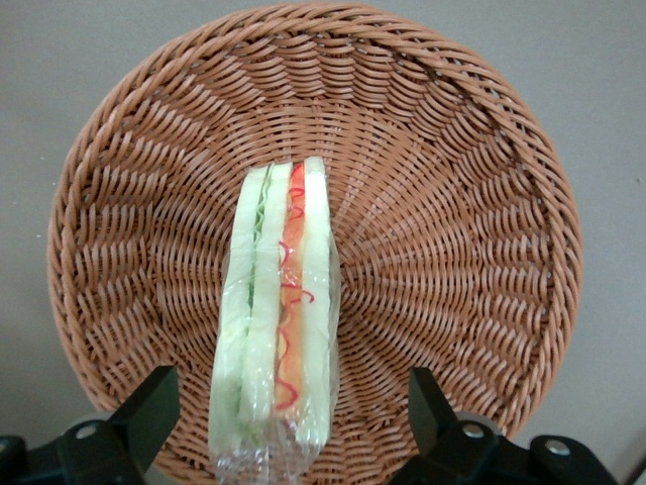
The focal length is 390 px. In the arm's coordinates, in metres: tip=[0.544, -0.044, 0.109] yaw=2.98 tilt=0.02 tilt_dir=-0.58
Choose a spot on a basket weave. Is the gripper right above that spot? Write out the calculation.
Basket weave: pixel (454, 232)
Where the gripper would land: (296, 373)
Error right in the picture ≈ 0.094 m
Error up in the picture ≈ 0.047 m
Picture right, in the arm's axes = (cos(yaw), sin(yaw)) = (cos(2.98), sin(2.98)) = (-0.987, 0.161)
Picture up, in the arm's axes = (-sin(yaw), cos(yaw)) = (-0.161, -0.987)
Move = error right × picture right + error up × picture up = 0.094 × (-0.987, 0.161) + 0.047 × (-0.161, -0.987) = (-0.100, -0.031) m
New position = tip + move = (0.544, -0.044) + (-0.100, -0.031) = (0.444, -0.075) m
Distance to move = √((-0.100)² + (-0.031)²) = 0.105 m
Lined up (within 0.02 m)? 0.105 ≥ 0.02, so no
